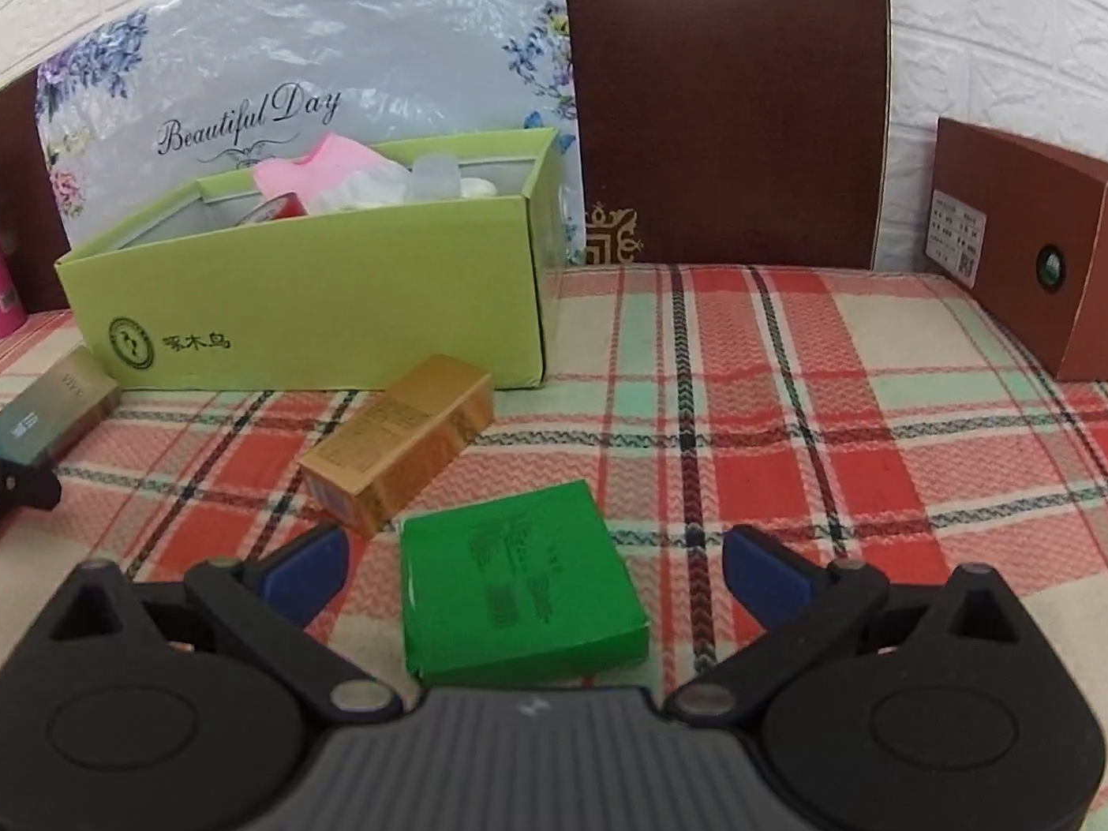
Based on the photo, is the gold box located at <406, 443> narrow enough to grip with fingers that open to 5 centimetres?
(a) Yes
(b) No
(a)
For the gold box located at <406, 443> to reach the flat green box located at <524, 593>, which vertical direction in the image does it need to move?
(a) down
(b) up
(a)
